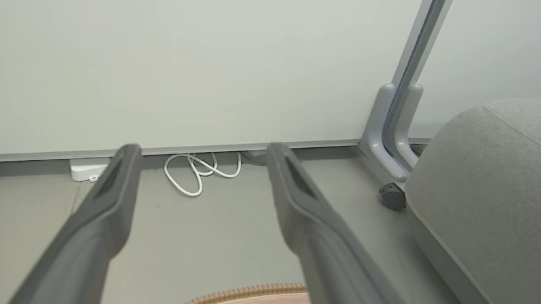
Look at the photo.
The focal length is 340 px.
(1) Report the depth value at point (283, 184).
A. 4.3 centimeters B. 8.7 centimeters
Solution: B.
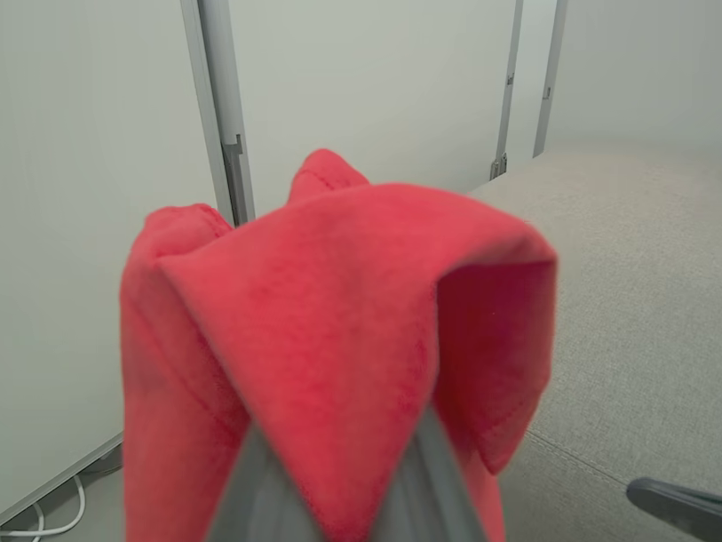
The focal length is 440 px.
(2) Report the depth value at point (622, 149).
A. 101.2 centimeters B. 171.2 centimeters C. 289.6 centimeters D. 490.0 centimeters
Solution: A.
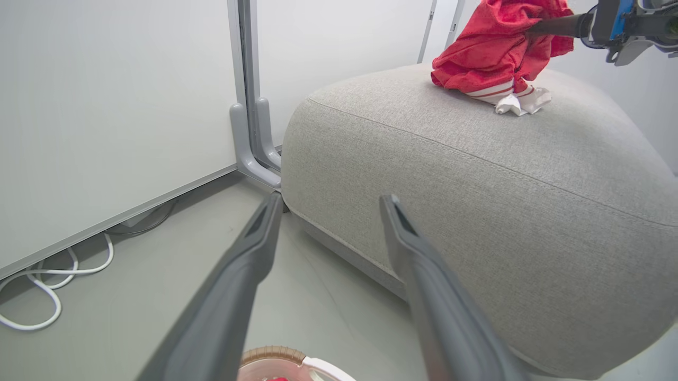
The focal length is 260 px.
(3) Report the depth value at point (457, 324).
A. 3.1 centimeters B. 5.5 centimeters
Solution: B.
